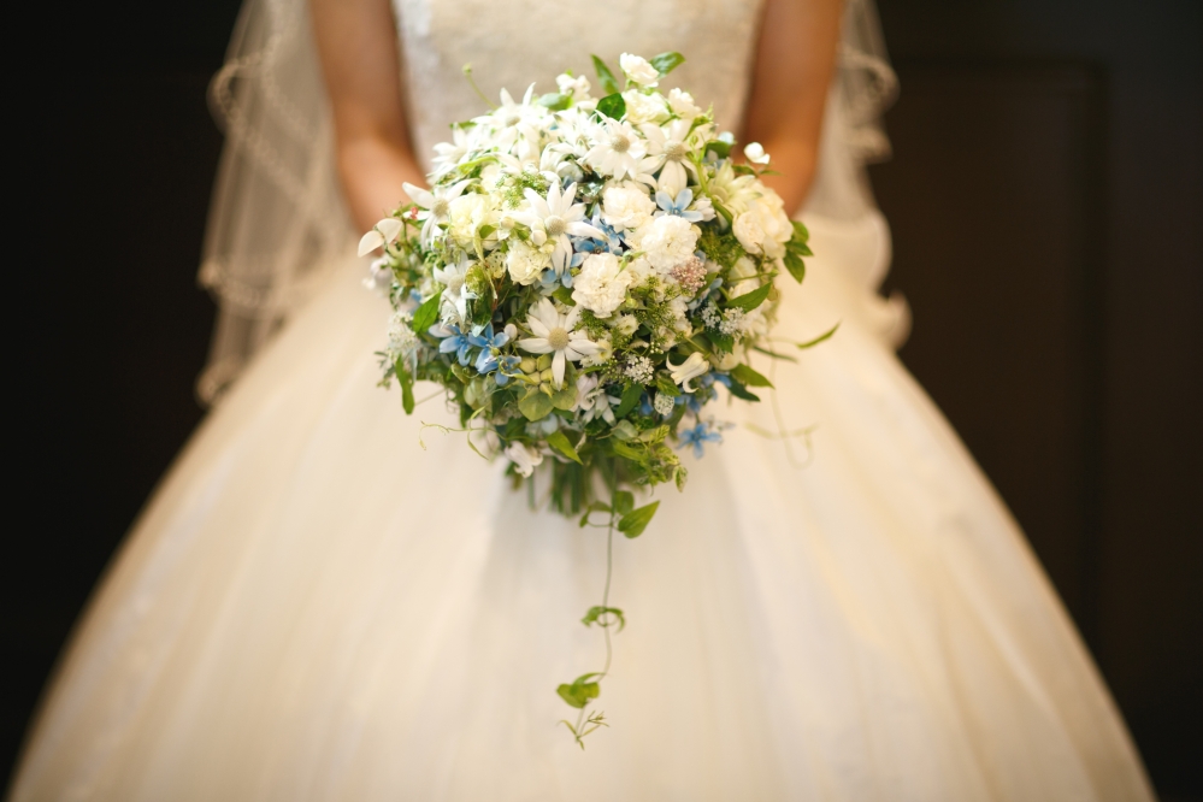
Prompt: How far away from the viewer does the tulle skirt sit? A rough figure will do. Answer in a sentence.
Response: I'd estimate 0.94 m.

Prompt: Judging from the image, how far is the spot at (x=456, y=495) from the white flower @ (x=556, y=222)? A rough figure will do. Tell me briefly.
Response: About 0.35 m, straight-line.

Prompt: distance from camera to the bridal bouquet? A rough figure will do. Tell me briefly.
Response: About 0.74 m from the camera.

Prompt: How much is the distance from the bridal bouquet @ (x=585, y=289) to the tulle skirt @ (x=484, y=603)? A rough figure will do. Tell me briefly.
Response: Best guess: 0.34 m.

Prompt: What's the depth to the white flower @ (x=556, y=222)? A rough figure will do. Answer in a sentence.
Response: It's 0.76 m away.

